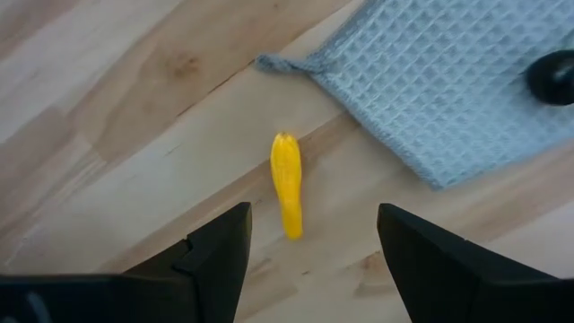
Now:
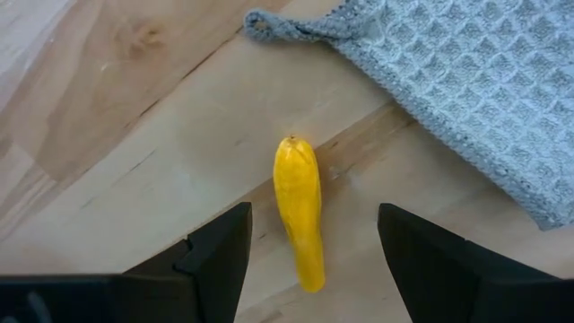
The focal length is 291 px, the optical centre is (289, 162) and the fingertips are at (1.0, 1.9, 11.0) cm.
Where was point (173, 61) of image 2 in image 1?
[204, 80]
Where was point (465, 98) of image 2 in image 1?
[389, 110]
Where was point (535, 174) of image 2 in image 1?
[426, 157]
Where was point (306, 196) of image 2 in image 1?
[292, 171]
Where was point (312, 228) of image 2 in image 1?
[296, 193]
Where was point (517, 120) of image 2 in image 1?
[417, 125]
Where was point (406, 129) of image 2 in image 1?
[354, 129]
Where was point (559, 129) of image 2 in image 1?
[438, 130]
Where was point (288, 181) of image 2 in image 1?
[281, 161]
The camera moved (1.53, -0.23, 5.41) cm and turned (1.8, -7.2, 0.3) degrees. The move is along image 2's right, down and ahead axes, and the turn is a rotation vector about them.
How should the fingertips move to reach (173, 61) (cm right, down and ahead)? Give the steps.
In image 1: (204, 80)
Lens distortion: small
Without the rotation = (204, 80) rotated by (-1.8, 7.2, -0.3) degrees = (243, 92)
Shift in x = 243 - 173 = 70 px
Pixels from centre = 243 - 289 = -46 px
Depth = (focal length * move right - pixels from centre * move ahead) / shift = (291 * 1.53 - (-46) * 5.41) / 70 = (445.23 - (-248.86)) / 70 = 694.09 / 70 = 9.9 cm
Right of the camera = (x - centre x) * depth / focal length = (173 - 289) * 9.9 / 291 = -3.9 cm
Down from the camera = (y - centre y) * depth / focal length = (61 - 162) * 9.9 / 291 = -3.4 cm
From the fingertips = (right, down, depth) - fingertips = (-3.9, -3.4, 9.9) - (1.0, 1.9, 11.0) = (-4.9, -5.3, -1.1) cm
Is that point where the fingertips would close? no
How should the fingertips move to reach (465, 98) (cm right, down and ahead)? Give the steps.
In image 1: (389, 110)
Lens distortion: small
Without the rotation = (389, 110) rotated by (-1.8, 7.2, -0.3) degrees = (431, 116)
Shift in x = 431 - 465 = -34 px
Pixels from centre = 431 - 289 = 142 px
Depth = (focal length * move right - pixels from centre * move ahead) / shift = (291 * 1.53 - 142 * 5.41) / (-34) = (445.23 - 768.22) / (-34) = -322.99 / (-34) = 9.5 cm
Right of the camera = (x - centre x) * depth / focal length = (465 - 289) * 9.5 / 291 = 5.7 cm
Down from the camera = (y - centre y) * depth / focal length = (98 - 162) * 9.5 / 291 = -2.1 cm
From the fingertips = (right, down, depth) - fingertips = (5.7, -2.1, 9.5) - (1.0, 1.9, 11.0) = (4.7, -4.0, -1.5) cm
Is that point where the fingertips would close? no
